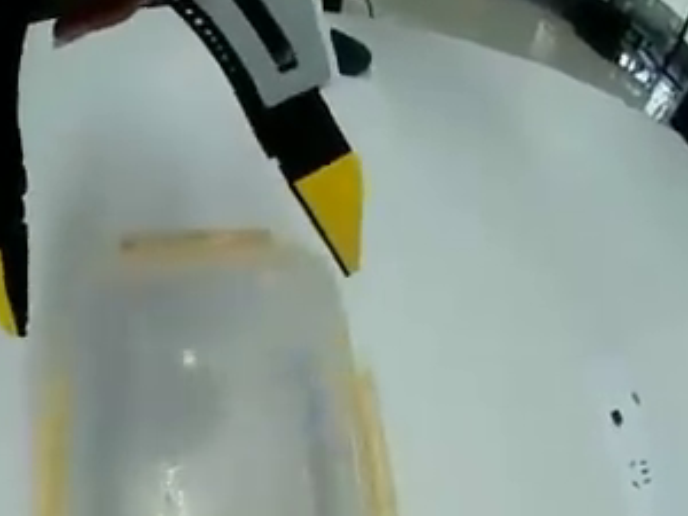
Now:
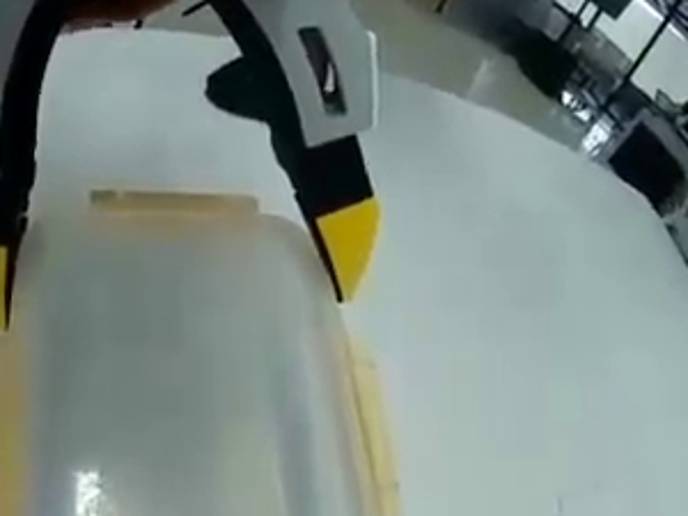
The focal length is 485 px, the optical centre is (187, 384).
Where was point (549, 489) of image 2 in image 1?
[572, 337]
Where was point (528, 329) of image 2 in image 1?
[546, 216]
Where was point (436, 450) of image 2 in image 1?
[465, 292]
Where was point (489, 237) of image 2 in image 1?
[509, 148]
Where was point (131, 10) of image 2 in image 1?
moved
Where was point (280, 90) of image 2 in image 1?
moved
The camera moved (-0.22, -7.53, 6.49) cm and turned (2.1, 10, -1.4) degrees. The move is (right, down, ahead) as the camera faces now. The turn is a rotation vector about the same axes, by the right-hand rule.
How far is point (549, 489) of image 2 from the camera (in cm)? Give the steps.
In image 1: (572, 337)
Lens distortion: too large to triangulate
Depth ≈ 21.6 cm
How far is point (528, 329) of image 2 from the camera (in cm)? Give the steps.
In image 1: (546, 216)
Lens distortion: too large to triangulate
Depth ≈ 26.5 cm
